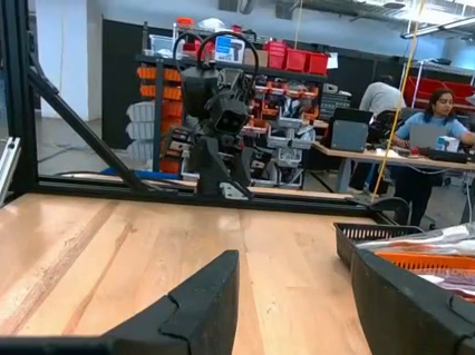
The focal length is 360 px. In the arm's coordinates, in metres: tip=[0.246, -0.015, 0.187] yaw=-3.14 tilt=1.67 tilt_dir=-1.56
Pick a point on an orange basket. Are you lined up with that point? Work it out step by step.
Orange basket: at (419, 263)
Spot straight below the gripper: below the picture
Offset right in the picture ≈ 0.225 m
Offset up in the picture ≈ 0.349 m
Picture right, in the arm's axes = (cos(yaw), sin(yaw)) = (cos(-3.14), sin(-3.14)) = (-1.000, -0.002)
Picture up, in the arm's axes = (-sin(yaw), cos(yaw)) = (0.002, -1.000)
Move = offset right × picture right + offset up × picture up = 0.225 × (-1.000, -0.002) + 0.349 × (0.002, -1.000) = (-0.224, -0.349) m
New position = tip + move = (0.246, -0.015) + (-0.224, -0.349) = (0.022, -0.364) m
Length of the move = √((-0.224)² + (-0.349)²) = 0.415 m
Lined up (within 0.02 m)? 0.415 ≥ 0.02, so no
